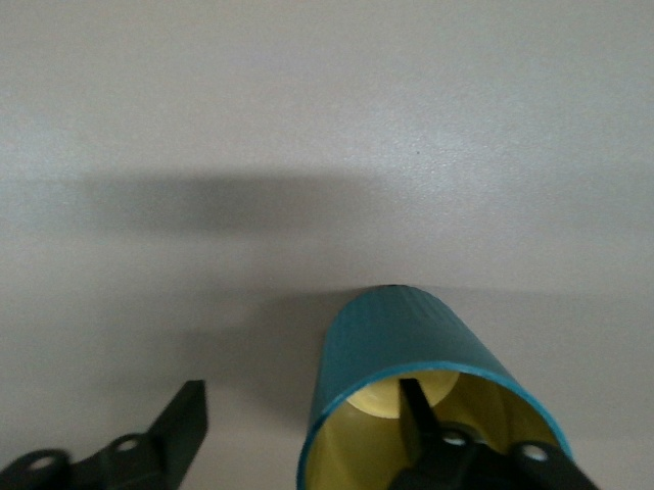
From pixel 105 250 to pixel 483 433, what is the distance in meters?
0.205

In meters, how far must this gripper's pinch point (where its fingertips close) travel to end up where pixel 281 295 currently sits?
0.059

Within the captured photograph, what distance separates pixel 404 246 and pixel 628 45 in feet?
0.465

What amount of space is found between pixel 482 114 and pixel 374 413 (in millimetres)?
165

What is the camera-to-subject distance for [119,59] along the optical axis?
0.632 feet

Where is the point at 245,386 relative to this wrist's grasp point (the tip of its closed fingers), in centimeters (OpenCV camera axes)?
(-3.6, 1.8, 5.5)

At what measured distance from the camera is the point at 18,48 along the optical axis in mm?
193

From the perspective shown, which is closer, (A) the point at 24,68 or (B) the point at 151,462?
(B) the point at 151,462

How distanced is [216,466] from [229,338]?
0.079m

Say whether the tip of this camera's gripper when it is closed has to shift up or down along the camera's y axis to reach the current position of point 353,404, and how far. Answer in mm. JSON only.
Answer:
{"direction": "down", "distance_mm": 26}

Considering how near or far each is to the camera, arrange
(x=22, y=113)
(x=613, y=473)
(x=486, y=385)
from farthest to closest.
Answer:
(x=613, y=473) → (x=22, y=113) → (x=486, y=385)

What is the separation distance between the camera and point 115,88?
0.195 metres

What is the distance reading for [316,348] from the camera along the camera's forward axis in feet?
0.702

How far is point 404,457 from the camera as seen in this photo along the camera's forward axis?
0.630 ft

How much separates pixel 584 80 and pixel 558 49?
19mm

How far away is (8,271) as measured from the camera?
0.692 ft

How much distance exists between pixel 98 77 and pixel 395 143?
0.495 feet

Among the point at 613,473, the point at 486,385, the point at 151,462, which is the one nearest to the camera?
the point at 151,462

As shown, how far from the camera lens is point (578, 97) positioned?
0.624 ft

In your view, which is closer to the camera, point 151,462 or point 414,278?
point 151,462

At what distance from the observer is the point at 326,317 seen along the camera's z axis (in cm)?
21.1

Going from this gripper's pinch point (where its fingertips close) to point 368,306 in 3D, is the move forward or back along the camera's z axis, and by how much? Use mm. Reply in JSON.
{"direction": "forward", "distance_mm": 22}

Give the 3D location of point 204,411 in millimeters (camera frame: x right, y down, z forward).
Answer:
(-49, 65, 154)

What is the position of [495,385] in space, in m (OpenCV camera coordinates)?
(0.071, 0.060, 0.169)

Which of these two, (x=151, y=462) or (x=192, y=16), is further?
(x=192, y=16)

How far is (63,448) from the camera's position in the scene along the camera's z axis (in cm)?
22.8

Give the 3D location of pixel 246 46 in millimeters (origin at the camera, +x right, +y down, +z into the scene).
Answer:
(-40, -97, 190)
